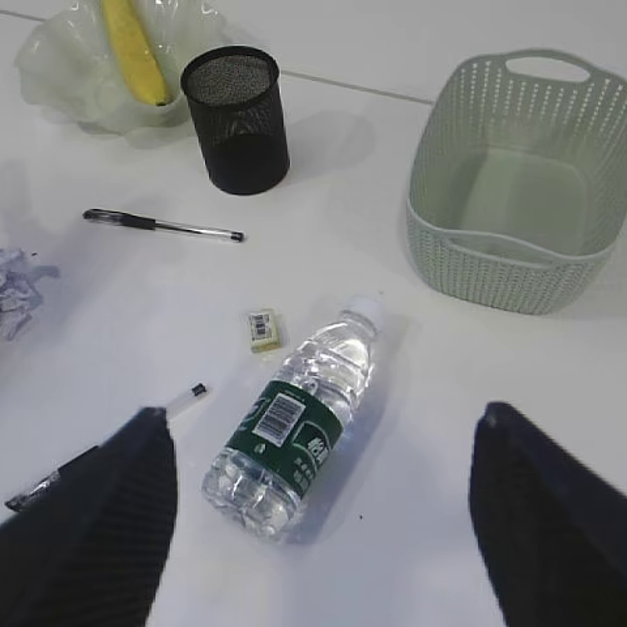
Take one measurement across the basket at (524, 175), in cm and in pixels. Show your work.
Real span ≈ 22.2 cm
Edge pixels: (489, 304), (556, 51)
Span in pixels = √((556 − 489)² + (304 − 51)²) = 262 px
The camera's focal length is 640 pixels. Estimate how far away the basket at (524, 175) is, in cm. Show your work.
Distance from the camera = focal length × real span / span in pixels = 640 × 22.2 / 262 = 54.2 cm
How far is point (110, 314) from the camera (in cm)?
53.4
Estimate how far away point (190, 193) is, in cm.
61.2
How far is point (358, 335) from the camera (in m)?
0.46
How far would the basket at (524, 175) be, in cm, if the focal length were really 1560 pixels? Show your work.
Distance from the camera = focal length × real span / span in pixels = 1560 × 22.2 / 262 = 132.2 cm
